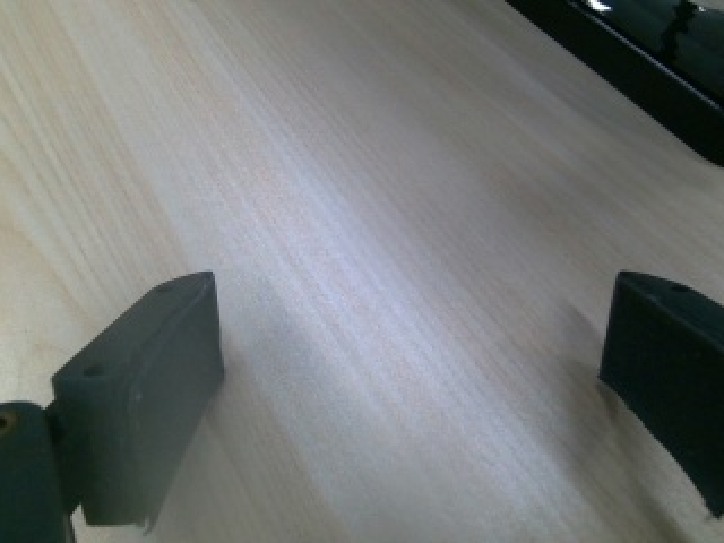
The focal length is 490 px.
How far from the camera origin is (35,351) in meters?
0.106

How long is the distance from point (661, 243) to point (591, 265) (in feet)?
0.062

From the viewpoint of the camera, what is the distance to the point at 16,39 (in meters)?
0.158

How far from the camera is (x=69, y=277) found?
115mm

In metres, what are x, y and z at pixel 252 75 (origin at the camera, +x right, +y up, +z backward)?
(-0.033, 0.058, -0.146)

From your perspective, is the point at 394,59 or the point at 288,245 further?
the point at 394,59

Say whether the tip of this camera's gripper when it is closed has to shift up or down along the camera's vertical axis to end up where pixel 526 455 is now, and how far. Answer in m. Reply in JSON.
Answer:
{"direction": "down", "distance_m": 0.029}

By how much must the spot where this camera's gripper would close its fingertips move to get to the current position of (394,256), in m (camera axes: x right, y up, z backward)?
(-0.003, 0.010, -0.003)

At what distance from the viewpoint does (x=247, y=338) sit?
0.106 meters

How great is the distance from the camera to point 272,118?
138mm

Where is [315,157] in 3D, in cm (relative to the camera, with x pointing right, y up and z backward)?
(-1.2, 3.0, -13.0)

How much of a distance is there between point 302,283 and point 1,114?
4.17 inches

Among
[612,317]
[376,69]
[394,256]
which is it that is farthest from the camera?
[376,69]

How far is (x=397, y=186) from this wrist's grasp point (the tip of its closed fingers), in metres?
0.031

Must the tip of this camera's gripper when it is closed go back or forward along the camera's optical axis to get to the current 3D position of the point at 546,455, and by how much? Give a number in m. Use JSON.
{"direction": "back", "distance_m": 0.019}

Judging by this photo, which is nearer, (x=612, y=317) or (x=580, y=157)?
(x=612, y=317)

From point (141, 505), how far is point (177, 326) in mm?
24

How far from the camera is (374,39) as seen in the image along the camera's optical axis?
0.153 metres

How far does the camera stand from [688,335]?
69 millimetres

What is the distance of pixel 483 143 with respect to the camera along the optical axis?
0.131 metres

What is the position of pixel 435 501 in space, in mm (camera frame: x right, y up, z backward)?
(14, -42, -90)

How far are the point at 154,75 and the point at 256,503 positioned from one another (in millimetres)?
124

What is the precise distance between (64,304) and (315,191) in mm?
64

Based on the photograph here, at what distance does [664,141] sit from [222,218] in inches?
4.63

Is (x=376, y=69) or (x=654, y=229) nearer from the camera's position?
(x=654, y=229)

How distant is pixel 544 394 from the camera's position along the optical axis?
0.099m

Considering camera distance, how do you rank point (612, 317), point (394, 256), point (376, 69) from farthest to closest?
point (376, 69) > point (394, 256) > point (612, 317)
